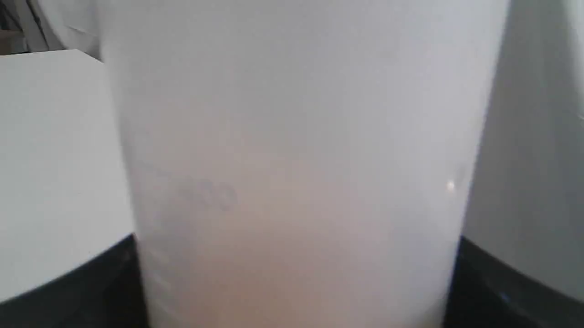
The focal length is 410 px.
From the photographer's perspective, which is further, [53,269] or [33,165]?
[33,165]

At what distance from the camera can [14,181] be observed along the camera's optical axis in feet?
1.339

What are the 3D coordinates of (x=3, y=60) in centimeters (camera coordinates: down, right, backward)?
(-15.6, -48.0, -67.7)

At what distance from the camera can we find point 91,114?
1.876 ft

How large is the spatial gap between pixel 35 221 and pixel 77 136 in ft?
0.560

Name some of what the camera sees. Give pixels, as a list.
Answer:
- bottle [296, 151]

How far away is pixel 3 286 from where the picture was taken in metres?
0.296

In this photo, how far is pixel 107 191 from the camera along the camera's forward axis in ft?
1.381

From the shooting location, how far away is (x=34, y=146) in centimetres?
46.9

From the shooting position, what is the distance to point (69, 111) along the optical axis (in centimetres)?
56.3

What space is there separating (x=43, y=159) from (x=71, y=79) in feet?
0.851

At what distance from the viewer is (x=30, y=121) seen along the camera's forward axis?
1.706 feet

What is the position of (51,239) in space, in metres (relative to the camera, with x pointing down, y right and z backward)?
(0.072, -0.204, -0.346)

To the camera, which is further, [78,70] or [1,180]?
[78,70]

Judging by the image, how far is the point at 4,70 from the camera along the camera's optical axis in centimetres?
64.4

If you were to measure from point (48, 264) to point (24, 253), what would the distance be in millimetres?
24

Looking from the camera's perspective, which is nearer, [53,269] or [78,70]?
[53,269]

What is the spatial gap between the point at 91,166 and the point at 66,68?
0.342m
